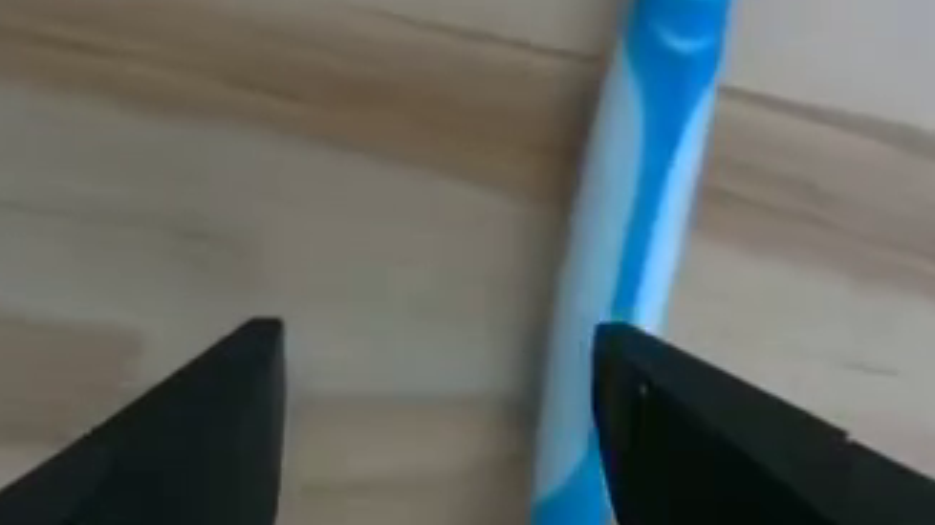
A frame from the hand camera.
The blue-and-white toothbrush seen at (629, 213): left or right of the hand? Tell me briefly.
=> The blue-and-white toothbrush seen at (629, 213) is positioned to the gripper's right.
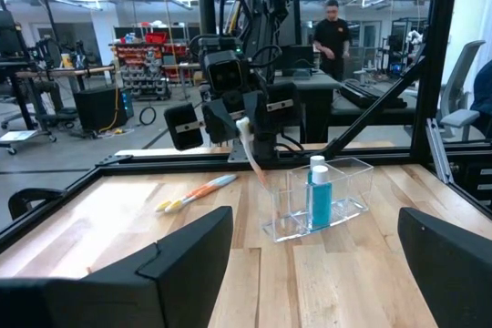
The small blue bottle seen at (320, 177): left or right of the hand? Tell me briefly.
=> The small blue bottle seen at (320, 177) is positioned to the gripper's right.
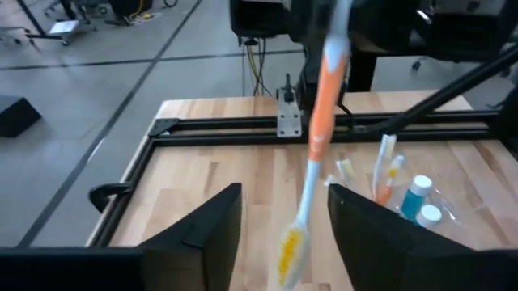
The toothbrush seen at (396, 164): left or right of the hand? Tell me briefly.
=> The toothbrush seen at (396, 164) is positioned to the gripper's right.
